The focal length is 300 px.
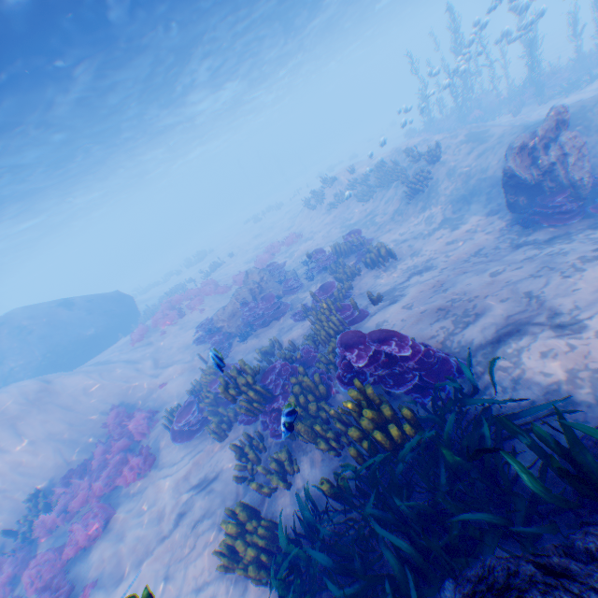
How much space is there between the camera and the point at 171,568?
6.66 metres

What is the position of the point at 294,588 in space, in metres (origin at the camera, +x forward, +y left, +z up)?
(4.31, 0.06, -4.17)

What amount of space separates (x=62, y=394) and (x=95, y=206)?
40300 mm

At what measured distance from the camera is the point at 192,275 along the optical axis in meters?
32.7

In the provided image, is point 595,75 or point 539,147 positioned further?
point 595,75

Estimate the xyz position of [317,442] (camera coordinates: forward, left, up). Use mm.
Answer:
(5844, -356, -2803)

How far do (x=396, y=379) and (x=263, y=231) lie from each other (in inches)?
1113

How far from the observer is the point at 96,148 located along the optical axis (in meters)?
22.3

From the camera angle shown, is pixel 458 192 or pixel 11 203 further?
pixel 11 203

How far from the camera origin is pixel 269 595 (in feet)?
16.3

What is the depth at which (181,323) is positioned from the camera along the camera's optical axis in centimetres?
1836

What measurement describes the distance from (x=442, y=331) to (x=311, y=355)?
4.01 metres

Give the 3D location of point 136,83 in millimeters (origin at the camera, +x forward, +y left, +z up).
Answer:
(16797, 9107, 12099)

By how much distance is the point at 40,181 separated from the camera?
71.9ft

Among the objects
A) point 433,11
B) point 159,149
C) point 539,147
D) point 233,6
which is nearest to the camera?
point 539,147

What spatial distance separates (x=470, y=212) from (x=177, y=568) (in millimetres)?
14880

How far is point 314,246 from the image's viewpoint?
1948 centimetres

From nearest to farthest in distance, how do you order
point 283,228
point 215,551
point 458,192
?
point 215,551 → point 458,192 → point 283,228

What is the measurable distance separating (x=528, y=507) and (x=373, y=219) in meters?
16.1

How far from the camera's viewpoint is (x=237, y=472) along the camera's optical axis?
24.9 feet

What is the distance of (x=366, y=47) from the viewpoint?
54656 mm

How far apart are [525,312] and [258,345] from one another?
9448 millimetres

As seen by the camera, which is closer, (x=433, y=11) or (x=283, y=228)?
(x=283, y=228)
